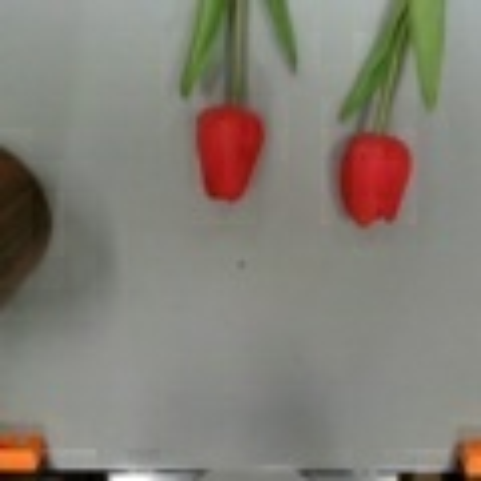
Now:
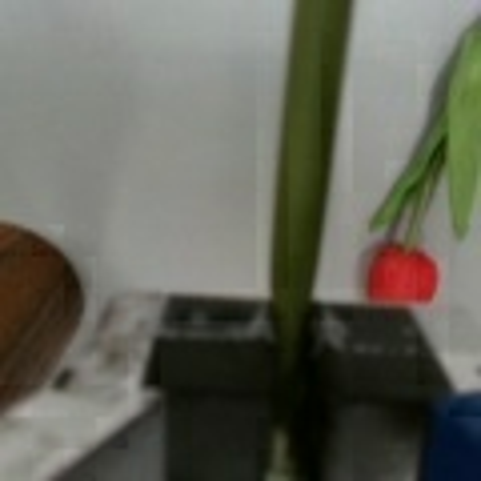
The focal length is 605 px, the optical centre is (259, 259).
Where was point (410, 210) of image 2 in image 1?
[380, 94]
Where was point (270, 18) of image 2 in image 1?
out of view
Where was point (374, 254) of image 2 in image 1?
[346, 146]
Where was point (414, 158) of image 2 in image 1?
[381, 36]
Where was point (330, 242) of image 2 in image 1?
[300, 136]
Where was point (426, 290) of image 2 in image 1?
[400, 173]
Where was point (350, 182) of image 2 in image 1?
[317, 67]
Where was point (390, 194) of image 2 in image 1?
[358, 78]
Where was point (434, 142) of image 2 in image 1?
[399, 10]
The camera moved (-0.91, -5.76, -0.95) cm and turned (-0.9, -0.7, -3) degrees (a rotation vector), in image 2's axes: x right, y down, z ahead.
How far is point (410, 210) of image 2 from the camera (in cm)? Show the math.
Same point in image 1: (380, 94)
Lens distortion: small
Without the rotation = (380, 94) rotated by (0.9, 0.7, 3) degrees = (397, 90)
Parallax in y = 90 − 210 = -120 px
Pixels from centre = 90 − 259 = -169 px
Depth = (focal length × move down − pixels from centre × move ahead) / parallax = (605 × (-5.76) − (-169) × (-0.95)) / (-120) = (-3484.8 − 160.55) / (-120) = -3645.35 / (-120) = 30.4 cm
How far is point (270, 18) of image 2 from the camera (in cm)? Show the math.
Same point in image 1: out of view, so can't triangulate
Depth ≈ 27.7 cm
